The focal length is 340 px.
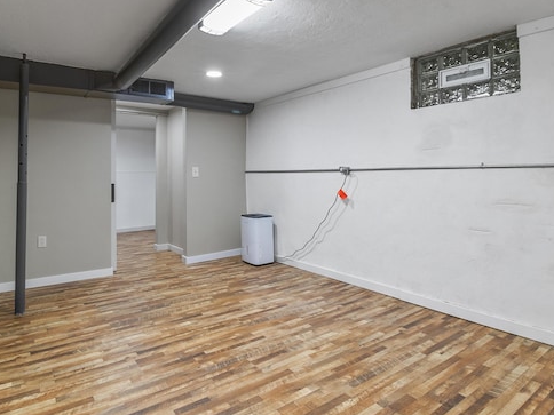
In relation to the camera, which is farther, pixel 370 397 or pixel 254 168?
pixel 254 168

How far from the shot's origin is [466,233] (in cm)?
295

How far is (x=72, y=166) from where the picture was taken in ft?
12.7

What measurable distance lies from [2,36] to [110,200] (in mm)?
2008

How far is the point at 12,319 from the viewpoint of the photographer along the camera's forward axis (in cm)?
287

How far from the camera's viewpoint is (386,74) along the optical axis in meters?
3.45

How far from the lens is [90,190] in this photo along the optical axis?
4010mm

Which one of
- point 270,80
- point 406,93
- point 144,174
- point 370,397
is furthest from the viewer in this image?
point 144,174

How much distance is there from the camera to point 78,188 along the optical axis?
3.93m

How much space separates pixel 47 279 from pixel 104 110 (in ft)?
6.73

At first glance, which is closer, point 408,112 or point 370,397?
point 370,397

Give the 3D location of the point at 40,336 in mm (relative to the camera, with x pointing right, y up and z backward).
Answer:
(-1782, -970, -2557)

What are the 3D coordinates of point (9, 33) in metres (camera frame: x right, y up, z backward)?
(-2.08, 1.36, -2.54)

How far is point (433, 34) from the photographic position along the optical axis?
2729mm

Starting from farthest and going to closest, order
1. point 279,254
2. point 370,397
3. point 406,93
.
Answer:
point 279,254
point 406,93
point 370,397

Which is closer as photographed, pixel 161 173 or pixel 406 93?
pixel 406 93

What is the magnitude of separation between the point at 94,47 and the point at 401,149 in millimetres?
2967

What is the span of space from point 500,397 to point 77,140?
4.43 m

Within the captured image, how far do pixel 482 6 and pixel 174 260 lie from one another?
4.48m

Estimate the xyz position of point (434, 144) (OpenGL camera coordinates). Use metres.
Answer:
(1.43, 0.58, -3.14)

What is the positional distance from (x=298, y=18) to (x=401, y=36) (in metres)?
0.92

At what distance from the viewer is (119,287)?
373 cm

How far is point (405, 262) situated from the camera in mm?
3374
